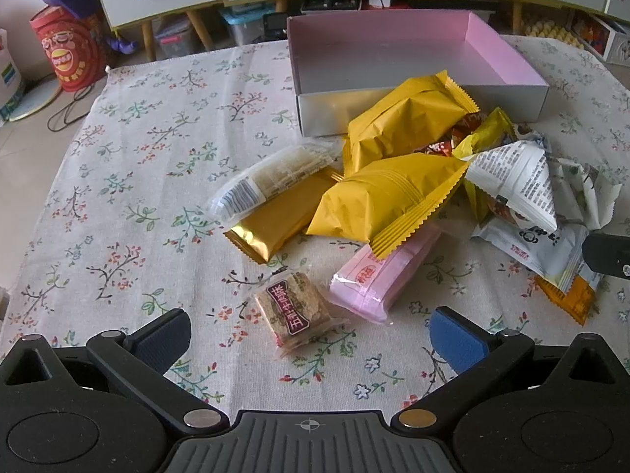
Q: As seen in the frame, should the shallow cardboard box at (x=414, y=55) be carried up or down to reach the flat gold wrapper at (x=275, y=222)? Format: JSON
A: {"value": "down"}
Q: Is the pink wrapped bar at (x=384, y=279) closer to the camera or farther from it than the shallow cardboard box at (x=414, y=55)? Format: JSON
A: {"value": "closer"}
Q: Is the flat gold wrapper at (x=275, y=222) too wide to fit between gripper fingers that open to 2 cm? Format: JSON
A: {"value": true}
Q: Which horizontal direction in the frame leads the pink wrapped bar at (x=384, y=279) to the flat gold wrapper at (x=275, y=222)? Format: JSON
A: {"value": "left"}
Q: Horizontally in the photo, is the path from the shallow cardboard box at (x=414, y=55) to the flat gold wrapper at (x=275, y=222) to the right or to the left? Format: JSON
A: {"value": "left"}
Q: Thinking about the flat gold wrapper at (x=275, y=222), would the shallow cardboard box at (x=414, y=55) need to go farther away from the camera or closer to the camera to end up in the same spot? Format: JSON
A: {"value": "closer"}
